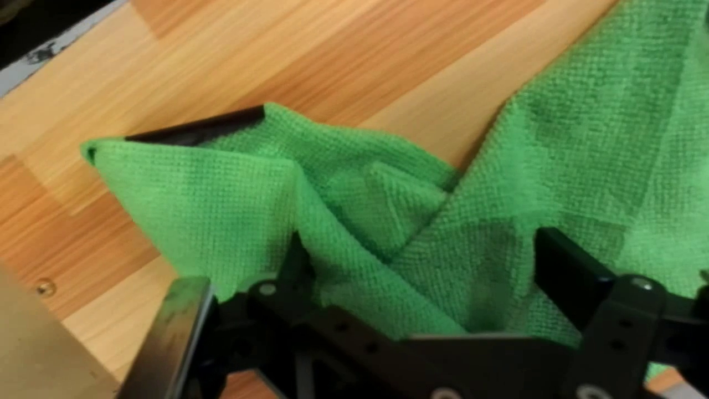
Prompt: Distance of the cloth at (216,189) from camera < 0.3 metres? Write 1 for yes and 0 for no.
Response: 1

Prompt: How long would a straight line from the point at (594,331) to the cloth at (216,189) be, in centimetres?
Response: My estimate is 12.7 centimetres.

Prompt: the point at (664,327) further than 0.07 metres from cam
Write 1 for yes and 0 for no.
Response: 1

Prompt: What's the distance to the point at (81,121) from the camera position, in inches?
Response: About 6.3 inches from the camera.

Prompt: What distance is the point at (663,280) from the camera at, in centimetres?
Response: 15.9 centimetres, roughly.

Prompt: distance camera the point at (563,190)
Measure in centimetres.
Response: The depth is 15.9 centimetres.

